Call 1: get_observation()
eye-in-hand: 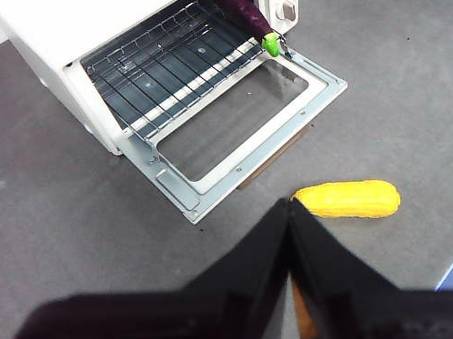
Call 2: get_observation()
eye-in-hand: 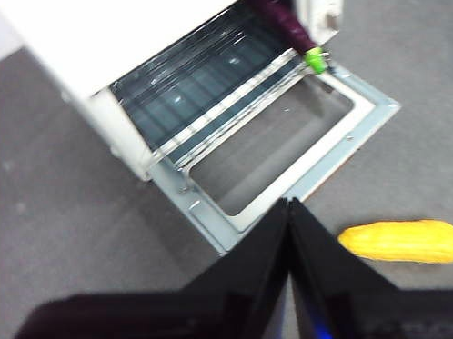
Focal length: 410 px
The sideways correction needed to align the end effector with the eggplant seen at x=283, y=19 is 0.7 centimeters to the left.
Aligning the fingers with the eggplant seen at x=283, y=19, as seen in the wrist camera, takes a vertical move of 1.8 centimeters up.
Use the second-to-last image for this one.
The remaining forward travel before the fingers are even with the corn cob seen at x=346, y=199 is 33.0 centimeters.
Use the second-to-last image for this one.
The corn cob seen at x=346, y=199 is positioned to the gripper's right.
